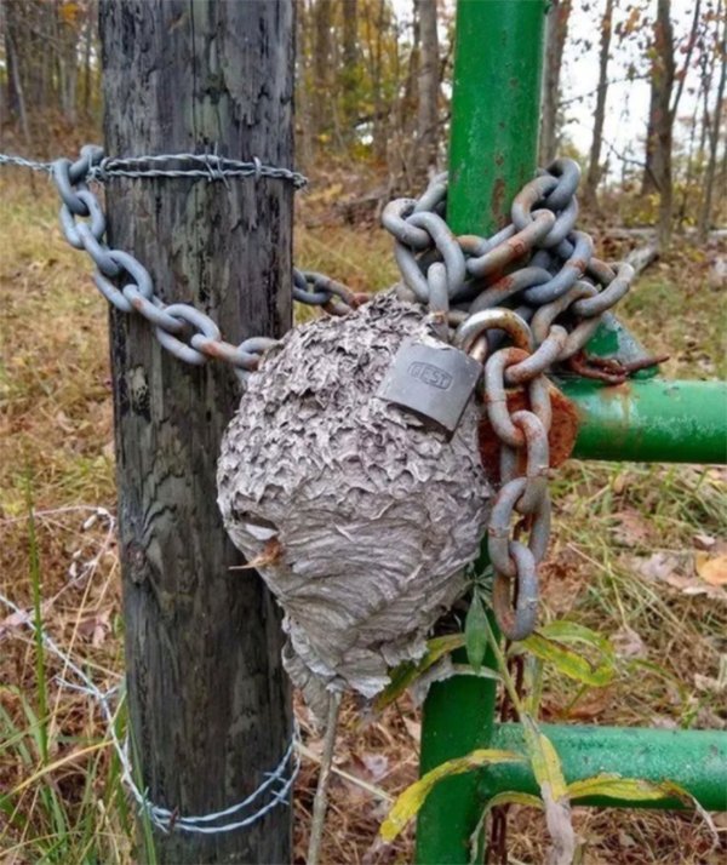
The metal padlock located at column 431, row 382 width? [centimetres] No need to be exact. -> about 5 cm
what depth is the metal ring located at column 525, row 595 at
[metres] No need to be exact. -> about 0.69 m
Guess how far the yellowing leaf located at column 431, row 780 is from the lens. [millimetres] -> about 789 mm
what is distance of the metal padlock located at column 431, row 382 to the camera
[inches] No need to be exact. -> about 28 in
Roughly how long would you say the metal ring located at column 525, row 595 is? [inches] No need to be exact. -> about 2 in
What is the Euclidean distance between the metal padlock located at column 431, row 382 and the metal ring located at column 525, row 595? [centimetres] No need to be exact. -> about 13 cm
